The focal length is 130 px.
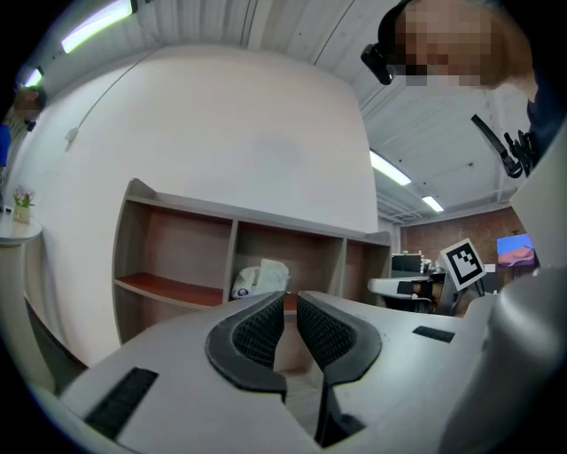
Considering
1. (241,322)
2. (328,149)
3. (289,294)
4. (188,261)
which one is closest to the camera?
(241,322)

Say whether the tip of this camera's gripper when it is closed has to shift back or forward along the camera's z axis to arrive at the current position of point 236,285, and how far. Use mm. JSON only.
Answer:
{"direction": "forward", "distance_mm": 210}

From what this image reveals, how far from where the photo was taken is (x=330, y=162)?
58.4 centimetres

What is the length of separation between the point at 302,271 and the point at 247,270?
0.204 meters

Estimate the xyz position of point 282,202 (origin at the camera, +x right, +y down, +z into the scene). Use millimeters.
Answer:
(-15, -87, 478)

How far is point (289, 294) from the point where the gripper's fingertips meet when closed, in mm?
359

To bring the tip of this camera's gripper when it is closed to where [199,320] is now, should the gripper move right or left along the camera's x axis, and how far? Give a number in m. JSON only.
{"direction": "left", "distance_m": 0.056}

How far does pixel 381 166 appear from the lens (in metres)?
1.509

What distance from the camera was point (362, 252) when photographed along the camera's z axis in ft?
1.835

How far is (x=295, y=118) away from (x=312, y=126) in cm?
9.5

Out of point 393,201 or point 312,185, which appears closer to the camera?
point 312,185

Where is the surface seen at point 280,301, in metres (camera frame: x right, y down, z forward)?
(-0.005, 0.059, 0.099)

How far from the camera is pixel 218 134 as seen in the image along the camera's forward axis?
43.7 centimetres

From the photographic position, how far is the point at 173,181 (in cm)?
36.8

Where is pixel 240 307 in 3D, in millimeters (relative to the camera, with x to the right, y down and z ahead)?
(-30, 53, 77)

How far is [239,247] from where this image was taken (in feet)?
1.345

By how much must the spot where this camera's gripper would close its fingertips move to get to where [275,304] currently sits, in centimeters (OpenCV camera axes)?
(-1.6, 0.6, -1.6)

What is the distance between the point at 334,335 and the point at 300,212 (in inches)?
17.63

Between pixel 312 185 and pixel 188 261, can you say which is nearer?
pixel 188 261

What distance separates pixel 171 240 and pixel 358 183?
2.707 ft

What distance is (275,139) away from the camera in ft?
1.676

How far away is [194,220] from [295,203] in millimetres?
351

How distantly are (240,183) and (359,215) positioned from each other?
536 millimetres

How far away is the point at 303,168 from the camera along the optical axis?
1.735 feet

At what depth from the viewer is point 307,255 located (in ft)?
1.569

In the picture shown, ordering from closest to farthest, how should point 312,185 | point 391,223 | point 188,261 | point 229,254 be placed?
point 229,254 → point 188,261 → point 312,185 → point 391,223

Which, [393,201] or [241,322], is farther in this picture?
[393,201]
